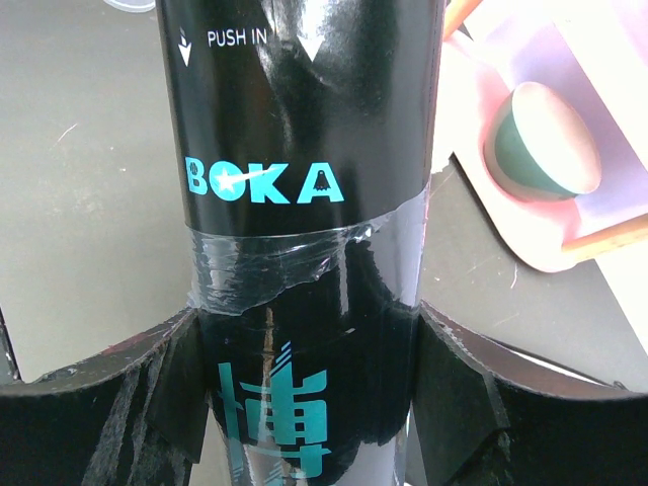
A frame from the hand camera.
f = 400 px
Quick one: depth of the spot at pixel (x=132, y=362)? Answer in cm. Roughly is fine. 8 cm
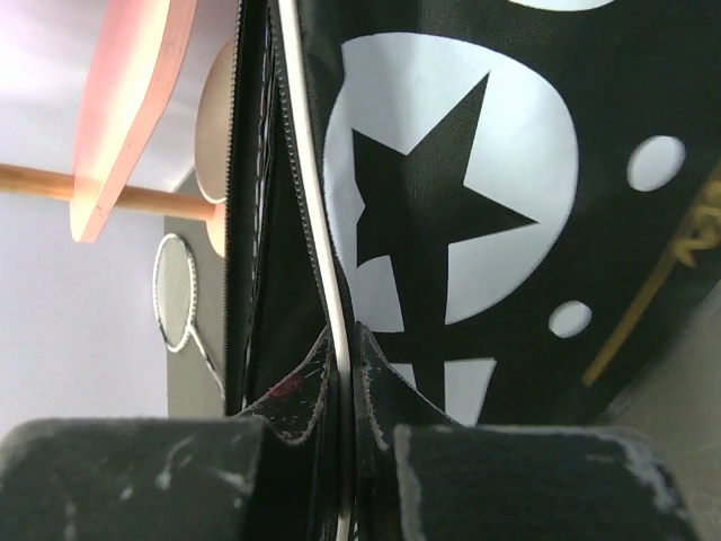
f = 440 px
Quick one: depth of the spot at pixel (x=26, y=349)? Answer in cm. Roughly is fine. 73 cm
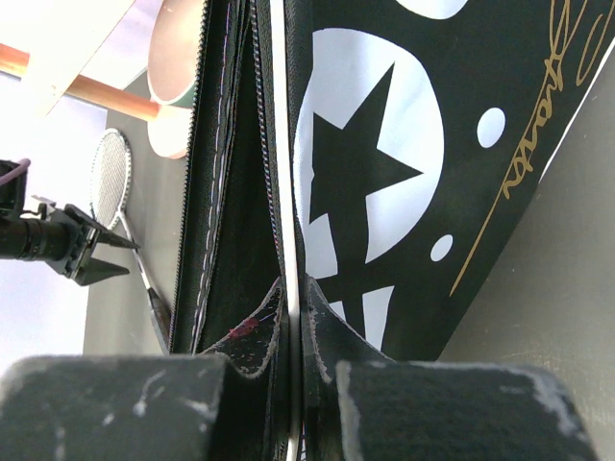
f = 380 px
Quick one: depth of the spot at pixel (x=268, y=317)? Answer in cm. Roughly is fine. 10 cm
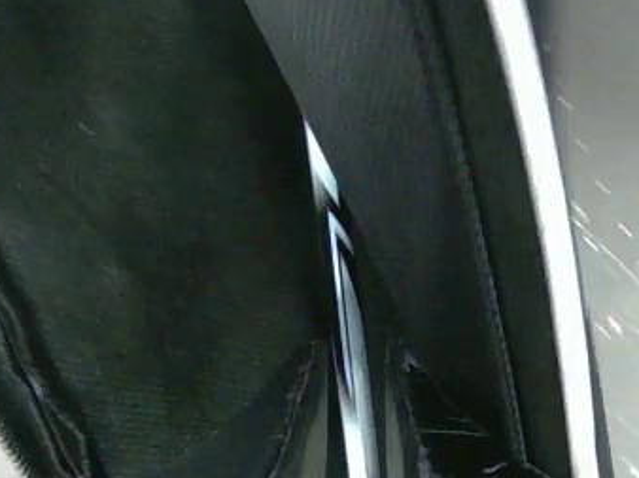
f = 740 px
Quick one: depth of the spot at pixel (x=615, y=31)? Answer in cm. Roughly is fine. 22 cm
